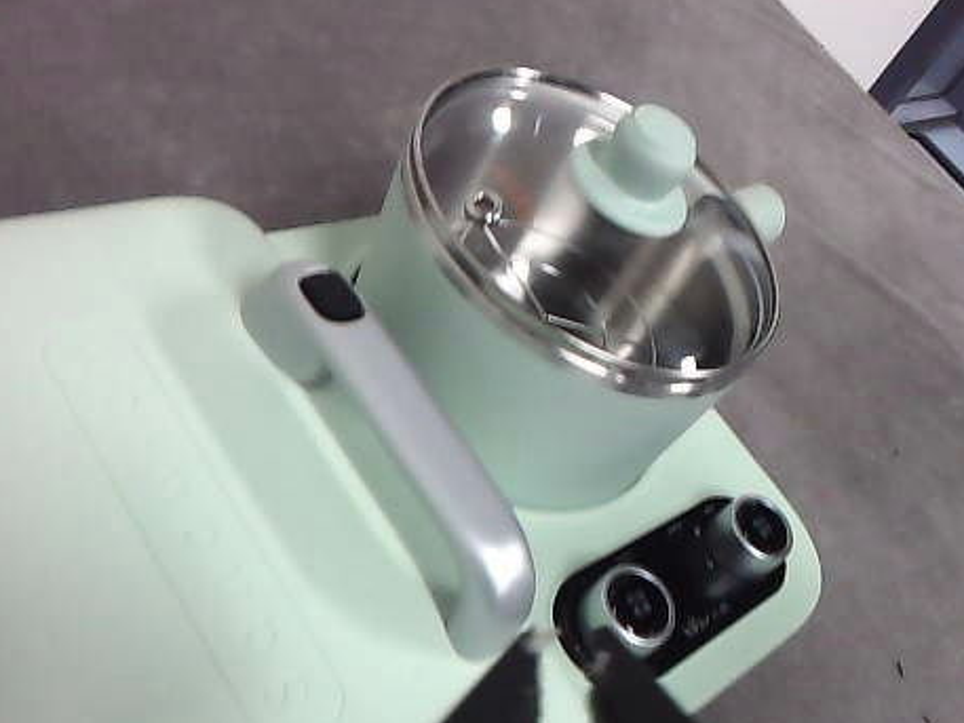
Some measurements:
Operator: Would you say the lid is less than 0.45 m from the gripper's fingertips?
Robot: Yes.
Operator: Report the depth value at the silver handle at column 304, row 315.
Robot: About 0.30 m.
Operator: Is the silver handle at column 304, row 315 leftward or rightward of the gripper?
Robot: Left.
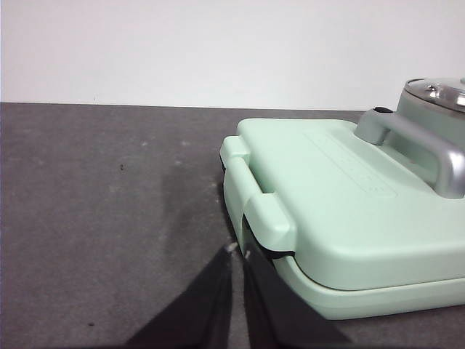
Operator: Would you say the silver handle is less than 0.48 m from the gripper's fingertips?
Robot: Yes.
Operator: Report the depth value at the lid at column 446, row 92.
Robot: About 0.38 m.
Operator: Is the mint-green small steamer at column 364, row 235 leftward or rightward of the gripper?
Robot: Right.
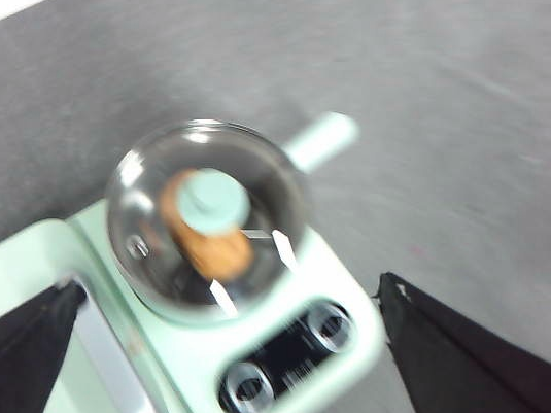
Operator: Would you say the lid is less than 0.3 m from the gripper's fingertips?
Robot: Yes.
